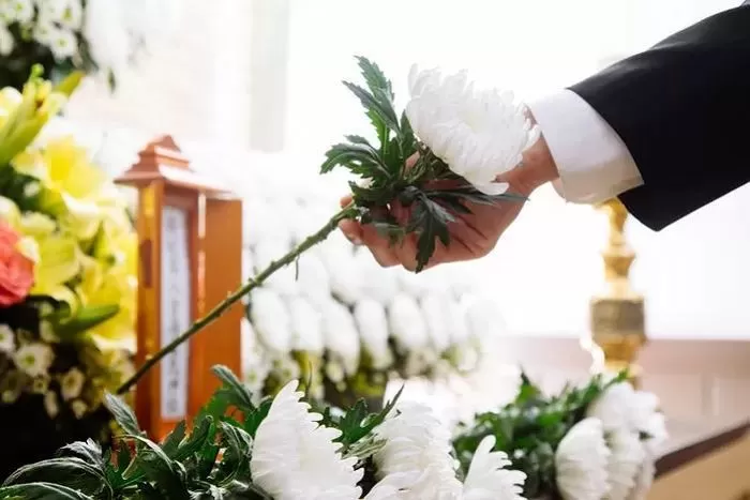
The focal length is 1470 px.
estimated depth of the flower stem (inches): 40
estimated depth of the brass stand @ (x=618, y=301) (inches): 75
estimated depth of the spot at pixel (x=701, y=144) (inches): 44
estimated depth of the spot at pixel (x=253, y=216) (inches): 54
